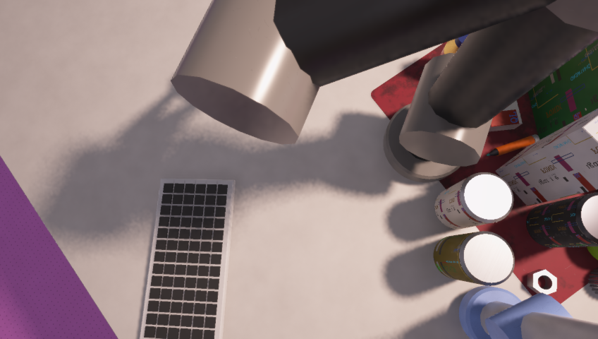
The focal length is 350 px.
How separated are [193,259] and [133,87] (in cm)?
34.9

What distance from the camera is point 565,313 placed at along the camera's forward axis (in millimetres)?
390

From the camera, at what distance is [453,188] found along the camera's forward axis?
492 millimetres

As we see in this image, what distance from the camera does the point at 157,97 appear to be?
661 millimetres

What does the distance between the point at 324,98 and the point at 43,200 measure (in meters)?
0.54

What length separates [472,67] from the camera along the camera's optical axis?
0.31m

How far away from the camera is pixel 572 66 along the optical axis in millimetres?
492

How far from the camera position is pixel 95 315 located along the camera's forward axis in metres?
1.30

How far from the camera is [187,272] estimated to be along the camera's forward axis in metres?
0.56

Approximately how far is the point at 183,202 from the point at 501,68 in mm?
490

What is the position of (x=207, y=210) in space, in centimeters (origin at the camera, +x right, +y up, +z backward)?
(-15.2, -6.7, -58.5)

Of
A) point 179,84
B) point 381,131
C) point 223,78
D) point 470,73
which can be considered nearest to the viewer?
point 223,78

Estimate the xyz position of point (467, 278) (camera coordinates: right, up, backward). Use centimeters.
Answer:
(21.4, -13.9, -44.7)

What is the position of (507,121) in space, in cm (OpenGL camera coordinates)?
(33.5, 7.8, -56.6)

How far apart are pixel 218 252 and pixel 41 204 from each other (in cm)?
34.4

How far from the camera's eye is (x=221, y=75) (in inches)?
8.46

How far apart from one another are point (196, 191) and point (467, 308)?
1.494 feet

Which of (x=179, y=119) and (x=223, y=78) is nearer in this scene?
(x=223, y=78)

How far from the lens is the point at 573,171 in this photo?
1.401ft

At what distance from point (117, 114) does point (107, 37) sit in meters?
0.17

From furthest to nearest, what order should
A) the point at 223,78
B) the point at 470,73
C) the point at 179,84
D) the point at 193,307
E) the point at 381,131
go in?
the point at 381,131
the point at 193,307
the point at 470,73
the point at 179,84
the point at 223,78

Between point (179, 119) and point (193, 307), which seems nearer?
point (193, 307)

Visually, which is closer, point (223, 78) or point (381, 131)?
point (223, 78)
